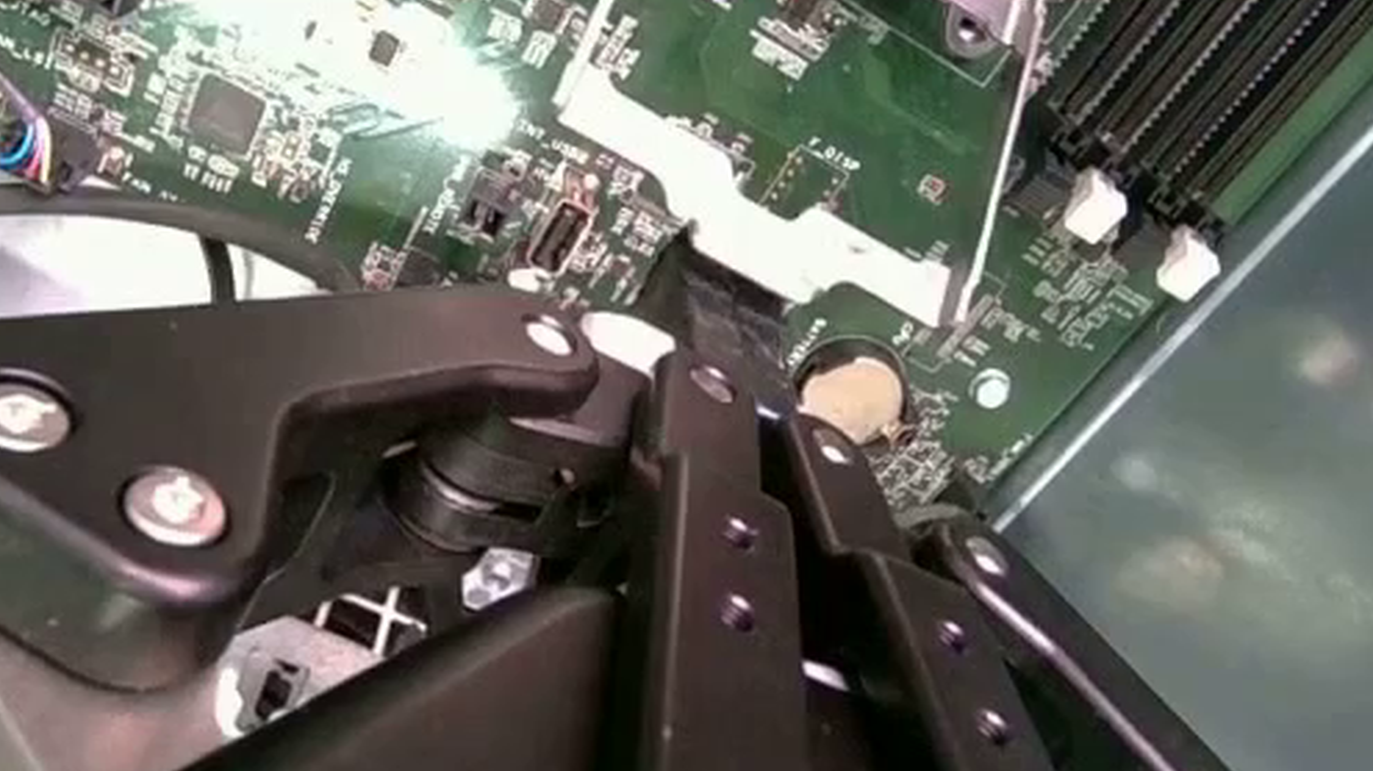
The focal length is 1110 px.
Q: how wide would u say the chip @ (223, 112) is
Use metres.
A: 0.01 m
Q: Find the depth of the chip @ (223, 112). Use metres.
A: 0.19 m
